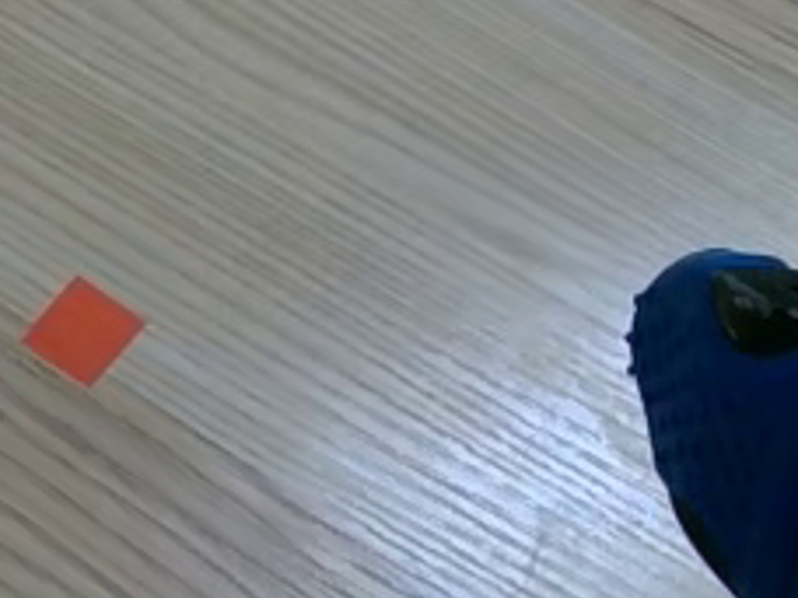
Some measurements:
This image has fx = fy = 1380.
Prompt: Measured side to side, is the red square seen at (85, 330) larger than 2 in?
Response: no

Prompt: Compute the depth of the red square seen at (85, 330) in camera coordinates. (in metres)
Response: 0.304

